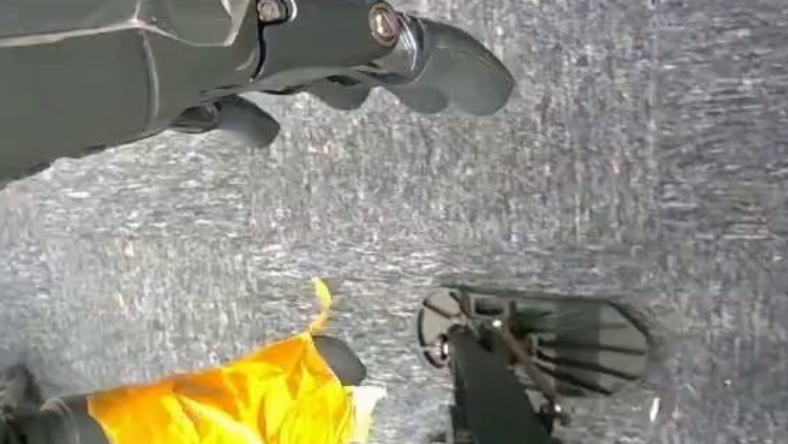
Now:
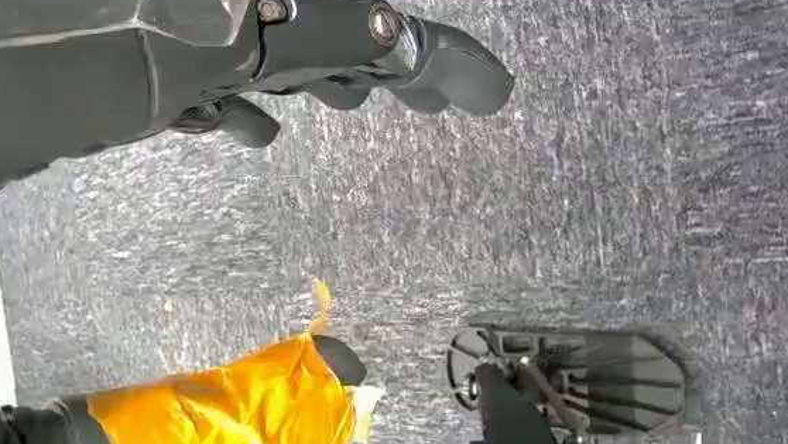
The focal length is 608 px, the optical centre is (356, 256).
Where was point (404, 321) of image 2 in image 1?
[376, 278]
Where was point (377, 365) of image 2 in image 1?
[346, 320]
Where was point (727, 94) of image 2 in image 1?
[716, 70]
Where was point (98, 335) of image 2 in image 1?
[52, 278]
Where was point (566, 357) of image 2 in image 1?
[536, 321]
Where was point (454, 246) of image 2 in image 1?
[430, 206]
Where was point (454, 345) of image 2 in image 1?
[426, 304]
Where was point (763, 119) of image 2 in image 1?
[747, 98]
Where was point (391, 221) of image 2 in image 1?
[368, 177]
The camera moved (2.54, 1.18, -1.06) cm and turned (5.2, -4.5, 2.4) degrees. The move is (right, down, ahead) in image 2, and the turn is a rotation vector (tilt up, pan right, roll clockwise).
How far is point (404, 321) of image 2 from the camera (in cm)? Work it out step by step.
Match in image 1: (376, 278)
Lens distortion: small
With the camera's turn undone = (376, 278) rotated by (-5.2, 4.5, -2.4) degrees = (426, 332)
Disparity in x = 426 − 404 = 22 px
Pixels from centre = 426 − 356 = 70 px
Depth = (focal length × move right − pixels from centre × move ahead) ÷ disparity = (608 × 2.54 − 70 × (-1.06)) ÷ 22 = (1544.32 − (-74.2)) ÷ 22 = 1618.52 ÷ 22 = 73.6 cm
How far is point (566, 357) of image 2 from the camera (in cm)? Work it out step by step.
Match in image 1: (536, 321)
Lens distortion: small
With the camera's turn undone = (536, 321) rotated by (-5.2, 4.5, -2.4) degrees = (596, 371)
Disparity in x = 596 − 566 = 30 px
Pixels from centre = 596 − 356 = 240 px
Depth = (focal length × move right − pixels from centre × move ahead) ÷ disparity = (608 × 2.54 − 240 × (-1.06)) ÷ 30 = (1544.32 − (-254.4)) ÷ 30 = 1798.72 ÷ 30 = 60.0 cm
